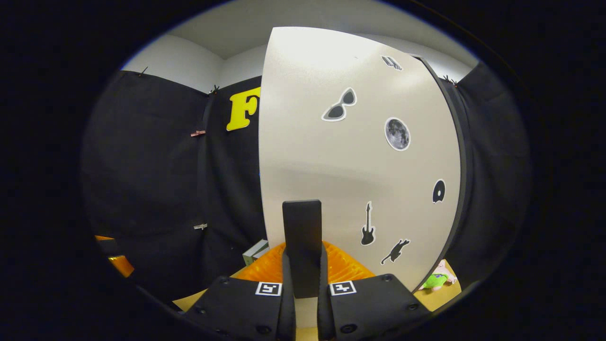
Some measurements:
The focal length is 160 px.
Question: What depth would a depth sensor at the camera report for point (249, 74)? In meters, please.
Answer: around 0.722 m

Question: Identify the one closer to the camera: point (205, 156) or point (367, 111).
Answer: point (367, 111)

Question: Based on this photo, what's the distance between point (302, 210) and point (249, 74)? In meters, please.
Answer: around 1.025 m

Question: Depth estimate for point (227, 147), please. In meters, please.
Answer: around 0.750 m

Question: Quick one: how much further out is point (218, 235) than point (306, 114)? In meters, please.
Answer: around 0.594 m

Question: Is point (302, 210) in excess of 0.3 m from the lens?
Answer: no

